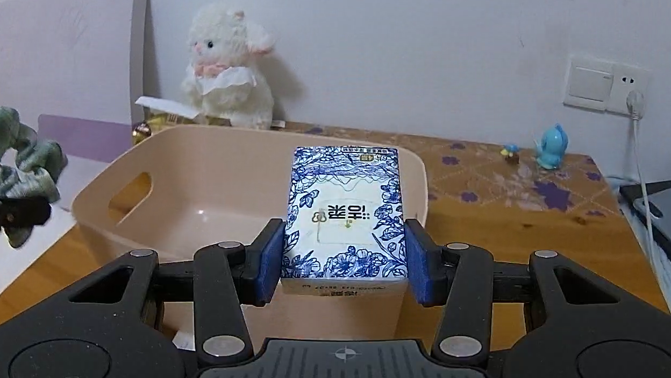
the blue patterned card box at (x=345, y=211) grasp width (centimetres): 4
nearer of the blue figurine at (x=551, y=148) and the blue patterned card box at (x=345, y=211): blue patterned card box
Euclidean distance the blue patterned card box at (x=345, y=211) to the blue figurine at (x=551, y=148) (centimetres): 56
